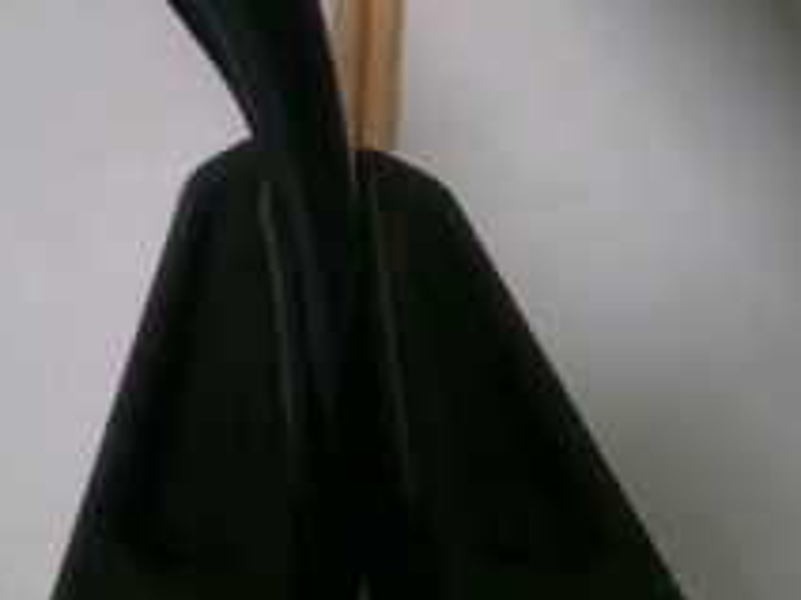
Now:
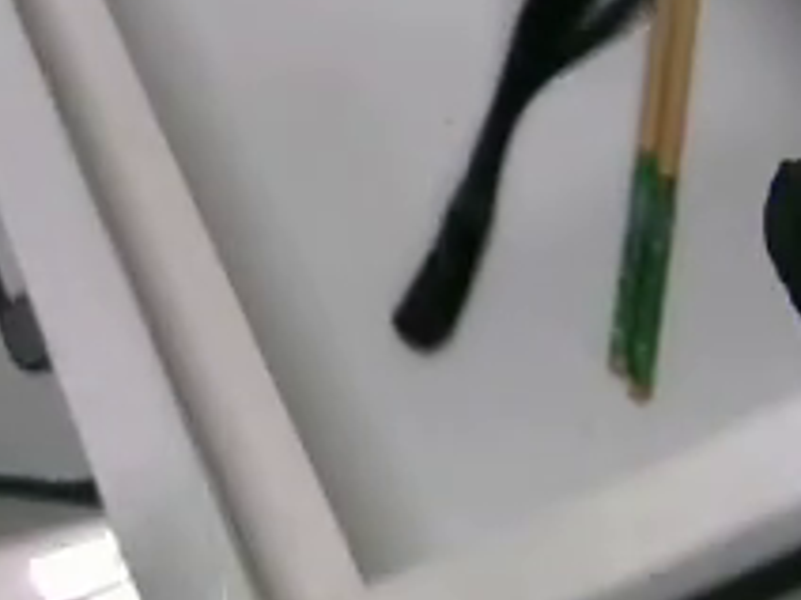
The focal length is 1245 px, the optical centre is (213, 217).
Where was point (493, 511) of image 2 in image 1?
out of view
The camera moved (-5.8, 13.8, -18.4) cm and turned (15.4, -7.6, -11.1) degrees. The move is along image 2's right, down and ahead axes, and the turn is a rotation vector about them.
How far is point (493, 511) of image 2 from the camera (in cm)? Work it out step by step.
Match in image 1: out of view, so can't triangulate
Depth ≈ 36.6 cm
